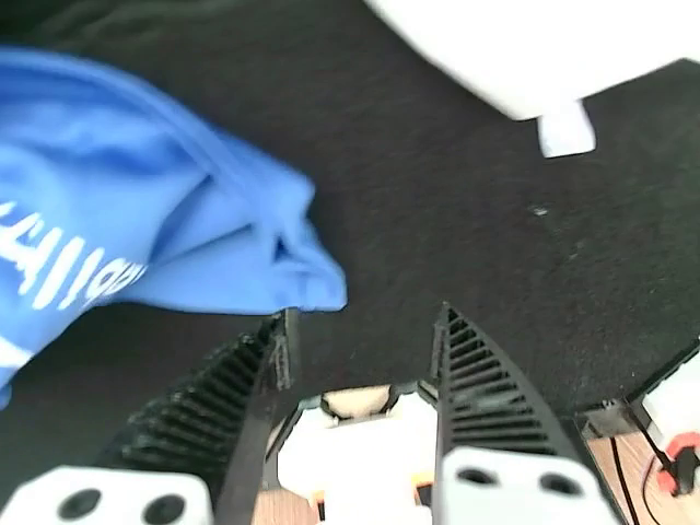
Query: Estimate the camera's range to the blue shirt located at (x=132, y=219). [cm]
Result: 17.4 centimeters
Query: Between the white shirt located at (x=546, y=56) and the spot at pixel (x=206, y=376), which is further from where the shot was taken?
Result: The white shirt located at (x=546, y=56)
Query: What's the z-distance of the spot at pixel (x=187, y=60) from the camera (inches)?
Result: 7.0 inches
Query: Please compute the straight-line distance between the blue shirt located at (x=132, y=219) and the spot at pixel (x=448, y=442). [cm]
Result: 13.3 centimeters
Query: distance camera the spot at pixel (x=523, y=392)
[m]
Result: 0.097 meters
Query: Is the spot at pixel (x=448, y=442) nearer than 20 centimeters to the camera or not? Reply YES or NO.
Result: YES
